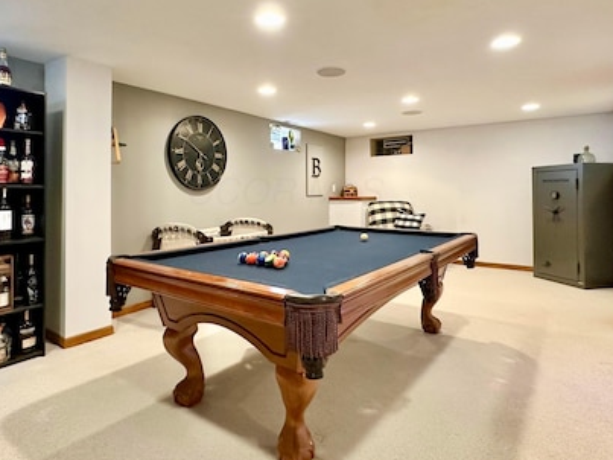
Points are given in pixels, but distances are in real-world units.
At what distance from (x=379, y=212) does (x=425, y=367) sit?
3.84m

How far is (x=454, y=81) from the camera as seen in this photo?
3.59 m

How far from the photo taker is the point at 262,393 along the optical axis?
2.35 meters

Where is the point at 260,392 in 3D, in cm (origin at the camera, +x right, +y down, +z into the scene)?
(-28, 92, 237)

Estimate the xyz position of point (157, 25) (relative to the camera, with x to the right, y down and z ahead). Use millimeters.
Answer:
(-930, -1279, 2255)

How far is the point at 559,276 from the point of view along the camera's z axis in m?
5.09

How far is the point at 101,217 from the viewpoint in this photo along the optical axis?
3.13 meters

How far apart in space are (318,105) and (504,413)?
3.51m

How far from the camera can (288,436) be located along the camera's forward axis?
176 centimetres

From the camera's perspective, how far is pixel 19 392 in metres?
2.32

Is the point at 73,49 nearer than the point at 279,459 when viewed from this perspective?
No

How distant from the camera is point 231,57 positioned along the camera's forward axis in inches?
112

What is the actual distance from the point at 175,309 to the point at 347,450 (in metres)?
1.07

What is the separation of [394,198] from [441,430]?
5.10 metres

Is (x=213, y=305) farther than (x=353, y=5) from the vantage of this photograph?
No

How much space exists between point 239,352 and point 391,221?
3930 millimetres

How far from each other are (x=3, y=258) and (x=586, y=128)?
6.61m

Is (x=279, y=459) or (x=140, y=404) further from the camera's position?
(x=140, y=404)

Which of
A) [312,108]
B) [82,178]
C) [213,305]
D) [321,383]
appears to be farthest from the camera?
[312,108]

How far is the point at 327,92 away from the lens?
155 inches

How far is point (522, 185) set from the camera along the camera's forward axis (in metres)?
5.80

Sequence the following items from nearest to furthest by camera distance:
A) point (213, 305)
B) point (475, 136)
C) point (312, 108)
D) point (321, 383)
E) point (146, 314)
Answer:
point (213, 305), point (321, 383), point (146, 314), point (312, 108), point (475, 136)

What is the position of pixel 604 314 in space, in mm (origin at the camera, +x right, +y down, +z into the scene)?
(2719, 738, 3843)
